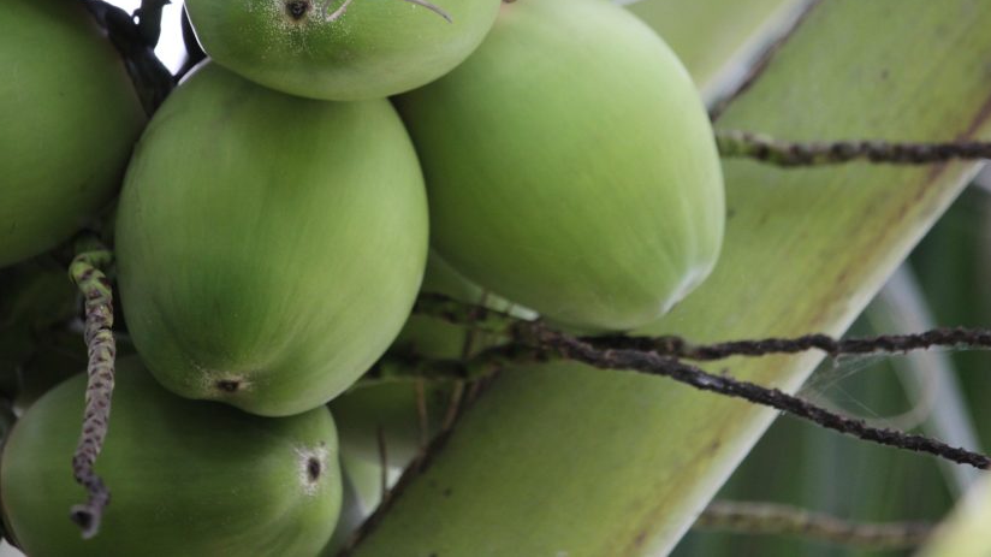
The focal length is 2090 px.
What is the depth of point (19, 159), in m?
1.18
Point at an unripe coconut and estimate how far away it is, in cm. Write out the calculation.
Pixel: (570, 161)
Edges: (502, 11), (647, 321)
Apparent span = √((647 − 502)² + (321 − 11)²) = 342 px
True span ≈ 20.0 cm
Depth = focal length × true span / apparent span = 2090 × 20.0 / 342 = 122.2 cm
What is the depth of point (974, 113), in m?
1.39
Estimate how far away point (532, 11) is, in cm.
124.8
